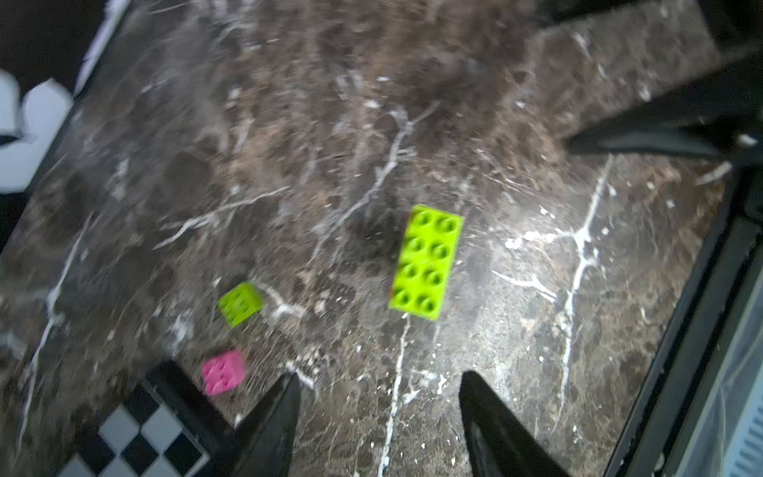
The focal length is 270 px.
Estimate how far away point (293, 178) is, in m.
0.308
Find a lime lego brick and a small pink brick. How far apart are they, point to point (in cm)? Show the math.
Lime lego brick: at (433, 232), depth ~ 17.0 cm
Small pink brick: at (223, 373), depth ~ 27.8 cm
Gap in the image plane ~ 23.8 cm
Depth gap = 27.8 - 17.0 = 10.8 cm
Distance = sqrt(gap in the image plane**2 + depth gap**2) = sqrt(23.8**2 + 10.8**2) = 26.1 cm
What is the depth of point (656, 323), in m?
0.278
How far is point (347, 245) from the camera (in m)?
0.300
